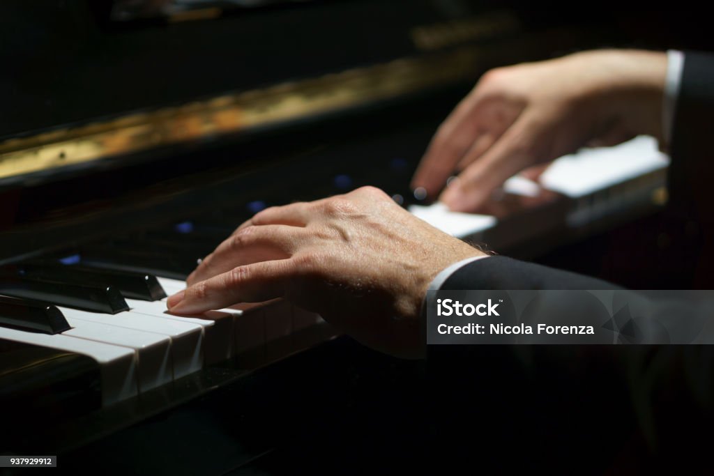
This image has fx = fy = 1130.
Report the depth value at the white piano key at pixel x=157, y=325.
632 mm
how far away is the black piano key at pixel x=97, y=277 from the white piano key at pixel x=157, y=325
80 mm
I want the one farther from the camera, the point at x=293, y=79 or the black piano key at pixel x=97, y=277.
the point at x=293, y=79
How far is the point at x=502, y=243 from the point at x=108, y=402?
374 mm
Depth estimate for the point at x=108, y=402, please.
596 mm
